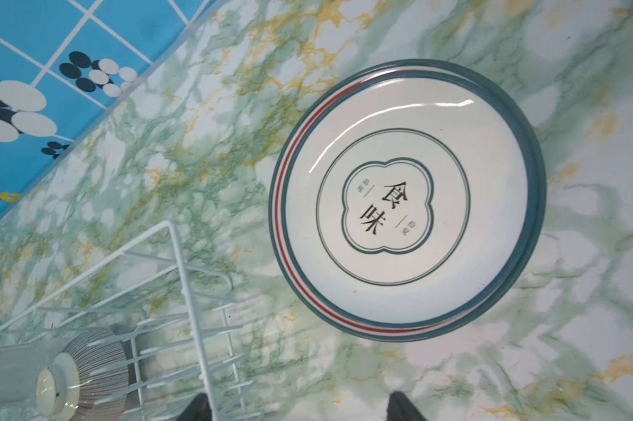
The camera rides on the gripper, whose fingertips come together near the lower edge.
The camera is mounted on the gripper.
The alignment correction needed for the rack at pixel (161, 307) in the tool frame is 17 cm to the left and 14 cm down.
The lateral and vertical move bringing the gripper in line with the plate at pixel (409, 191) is 9 cm to the right and 2 cm up.
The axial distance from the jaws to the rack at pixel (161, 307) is 23 cm.
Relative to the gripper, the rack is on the left.
